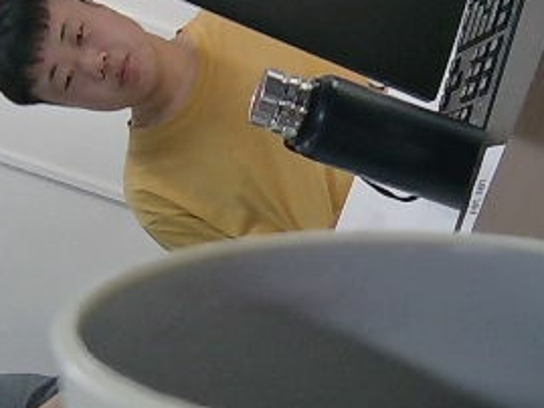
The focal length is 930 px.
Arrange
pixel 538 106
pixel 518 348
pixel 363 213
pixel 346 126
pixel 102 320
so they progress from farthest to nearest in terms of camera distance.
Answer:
1. pixel 363 213
2. pixel 346 126
3. pixel 538 106
4. pixel 518 348
5. pixel 102 320

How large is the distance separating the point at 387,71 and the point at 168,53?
0.995 metres

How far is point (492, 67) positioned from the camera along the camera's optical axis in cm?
78.9

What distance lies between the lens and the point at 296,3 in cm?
57.7

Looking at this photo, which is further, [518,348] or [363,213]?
[363,213]

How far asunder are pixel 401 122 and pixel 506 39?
125mm

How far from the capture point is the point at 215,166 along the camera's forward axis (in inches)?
60.15

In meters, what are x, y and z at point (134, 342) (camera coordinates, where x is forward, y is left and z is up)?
(0.132, 0.019, -0.020)

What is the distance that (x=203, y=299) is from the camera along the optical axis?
0.143 m

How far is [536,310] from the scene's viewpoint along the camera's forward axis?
144 millimetres

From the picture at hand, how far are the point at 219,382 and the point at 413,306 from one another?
3.4 centimetres

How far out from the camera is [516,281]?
0.473 ft

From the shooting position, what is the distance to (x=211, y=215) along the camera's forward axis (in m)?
1.551

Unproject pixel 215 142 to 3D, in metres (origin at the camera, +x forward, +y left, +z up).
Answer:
(1.523, 0.091, 0.099)

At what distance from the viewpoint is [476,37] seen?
864 millimetres

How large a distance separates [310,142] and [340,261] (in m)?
0.584

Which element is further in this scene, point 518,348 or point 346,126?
point 346,126

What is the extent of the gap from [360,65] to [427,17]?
0.057 metres

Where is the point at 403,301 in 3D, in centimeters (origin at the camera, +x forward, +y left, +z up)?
(15.1, -2.1, -1.6)

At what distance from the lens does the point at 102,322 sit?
0.410ft

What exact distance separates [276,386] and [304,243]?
0.024 m

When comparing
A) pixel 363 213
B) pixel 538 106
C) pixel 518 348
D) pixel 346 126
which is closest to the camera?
pixel 518 348

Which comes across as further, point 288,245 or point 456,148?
point 456,148
